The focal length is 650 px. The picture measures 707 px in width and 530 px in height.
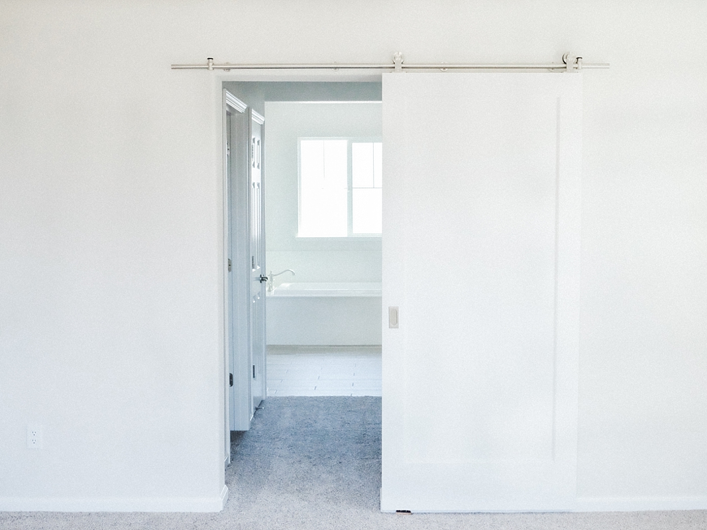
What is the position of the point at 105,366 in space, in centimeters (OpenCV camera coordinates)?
(-115, 47, 305)

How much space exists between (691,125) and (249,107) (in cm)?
257

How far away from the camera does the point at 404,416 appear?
3.01 m

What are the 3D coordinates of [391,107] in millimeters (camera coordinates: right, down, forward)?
(171, -699, 2884)

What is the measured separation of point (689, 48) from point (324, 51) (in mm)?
1639

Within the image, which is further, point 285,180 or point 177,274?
point 285,180

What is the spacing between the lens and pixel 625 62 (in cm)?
289

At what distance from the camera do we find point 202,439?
10.0 feet

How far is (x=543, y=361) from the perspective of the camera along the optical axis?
2.96 m

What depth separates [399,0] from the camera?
2899mm

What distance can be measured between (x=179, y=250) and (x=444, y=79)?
4.66ft

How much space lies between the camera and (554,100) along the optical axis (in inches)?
113

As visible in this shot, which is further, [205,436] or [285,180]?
[285,180]

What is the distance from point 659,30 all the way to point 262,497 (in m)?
2.88

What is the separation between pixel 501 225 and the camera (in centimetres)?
292

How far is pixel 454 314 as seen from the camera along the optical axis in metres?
2.96

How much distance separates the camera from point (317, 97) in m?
4.85

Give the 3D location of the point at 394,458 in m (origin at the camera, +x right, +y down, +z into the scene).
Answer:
(0.19, 0.90, 3.02)

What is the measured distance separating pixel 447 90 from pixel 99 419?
221 centimetres

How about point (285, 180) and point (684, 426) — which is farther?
point (285, 180)

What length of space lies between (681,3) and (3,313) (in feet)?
11.1
